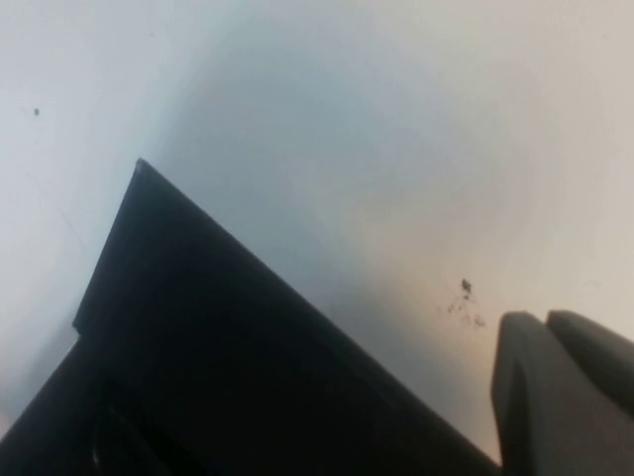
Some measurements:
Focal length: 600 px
The estimated depth of the surface at (275, 224) from the camera is 23.4cm.
Looking through the camera, the surface at (383, 163) is about 22.3cm away.
The surface at (627, 152) and the surface at (272, 27) sit about 13.8cm from each other.
distance from the surface at (383, 163) to the surface at (82, 116) is roughly 13.2cm
The surface at (580, 125) appears at a camera distance of 20.3cm.
Along the camera's viewing axis, the surface at (82, 116) is 25.9cm out.
The surface at (627, 152) appears at a camera distance of 20.1cm.
In this image, the depth of the surface at (89, 214) is roughly 25.6cm.
